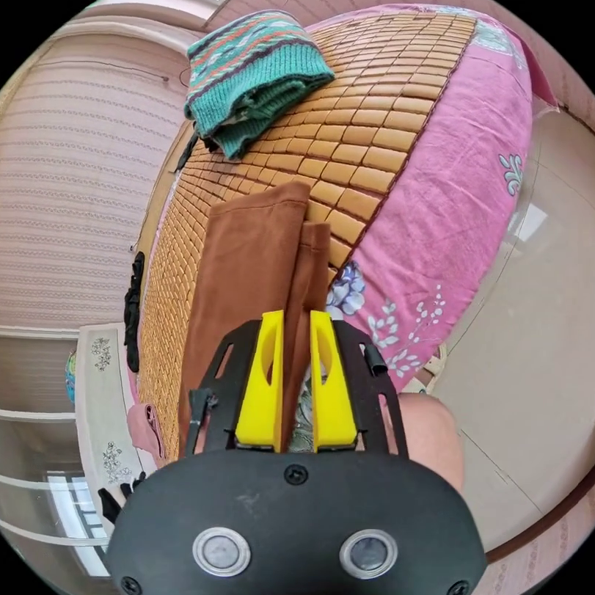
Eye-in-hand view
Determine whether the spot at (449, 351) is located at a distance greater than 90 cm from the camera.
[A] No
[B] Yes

A

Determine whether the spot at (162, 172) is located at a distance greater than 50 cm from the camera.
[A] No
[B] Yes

B

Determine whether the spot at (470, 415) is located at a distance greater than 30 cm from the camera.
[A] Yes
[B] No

A

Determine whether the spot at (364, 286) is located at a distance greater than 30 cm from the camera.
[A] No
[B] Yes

A

